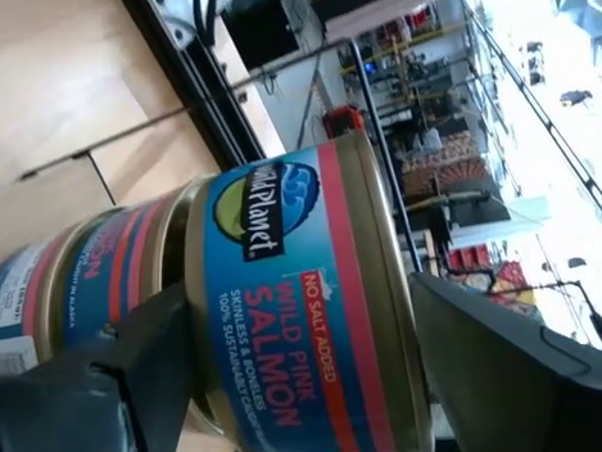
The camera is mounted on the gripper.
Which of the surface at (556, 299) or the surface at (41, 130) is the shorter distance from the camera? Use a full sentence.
In this photo, of the surface at (556, 299) and the surface at (41, 130), the one closer to the camera is the surface at (41, 130).
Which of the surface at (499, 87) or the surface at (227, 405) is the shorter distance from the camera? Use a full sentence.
In this photo, of the surface at (499, 87) and the surface at (227, 405), the one closer to the camera is the surface at (227, 405).
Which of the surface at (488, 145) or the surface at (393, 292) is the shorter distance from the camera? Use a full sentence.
In this photo, of the surface at (488, 145) and the surface at (393, 292), the one closer to the camera is the surface at (393, 292).
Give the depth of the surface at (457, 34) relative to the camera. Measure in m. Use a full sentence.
Relative to the camera, the surface at (457, 34) sits at a depth of 4.69 m.
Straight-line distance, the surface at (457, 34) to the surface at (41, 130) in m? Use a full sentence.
Measured in 3D, the distance from the surface at (457, 34) to the surface at (41, 130) is 5.24 m.
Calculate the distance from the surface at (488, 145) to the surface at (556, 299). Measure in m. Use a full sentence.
Measured in 3D, the distance from the surface at (488, 145) to the surface at (556, 299) is 1.64 m.
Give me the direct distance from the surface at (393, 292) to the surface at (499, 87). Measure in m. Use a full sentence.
The surface at (393, 292) and the surface at (499, 87) are 5.06 m apart.
